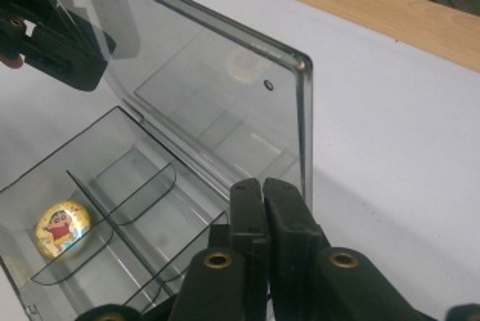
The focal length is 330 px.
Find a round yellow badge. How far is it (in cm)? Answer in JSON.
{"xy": [63, 225], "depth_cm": 24.4}
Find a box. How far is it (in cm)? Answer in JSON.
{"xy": [138, 158], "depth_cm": 28.2}
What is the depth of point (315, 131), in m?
0.268
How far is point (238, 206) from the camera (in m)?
0.091
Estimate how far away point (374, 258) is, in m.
0.209
